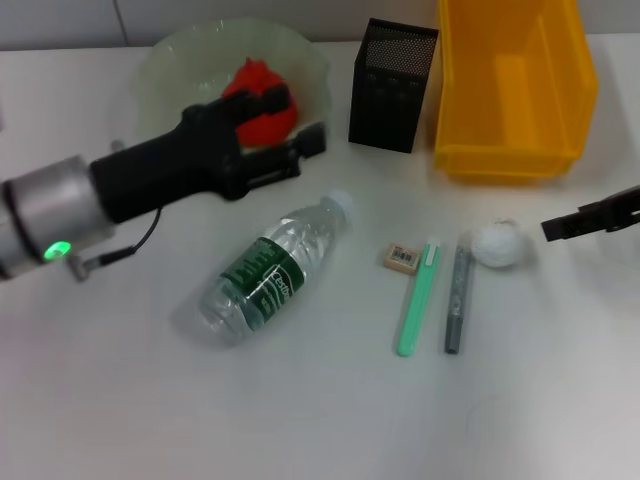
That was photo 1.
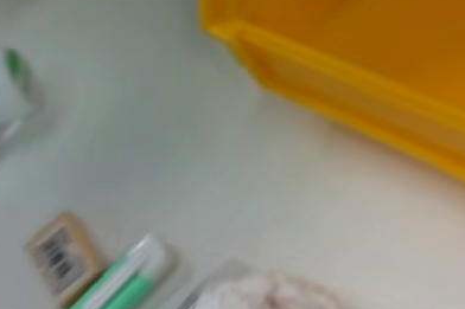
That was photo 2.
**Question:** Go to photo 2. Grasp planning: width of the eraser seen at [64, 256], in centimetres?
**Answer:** 2.3 cm

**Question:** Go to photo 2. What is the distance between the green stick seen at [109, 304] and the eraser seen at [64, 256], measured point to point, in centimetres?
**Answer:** 2.9 cm

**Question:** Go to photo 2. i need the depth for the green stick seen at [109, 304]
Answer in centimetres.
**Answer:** 26.6 cm

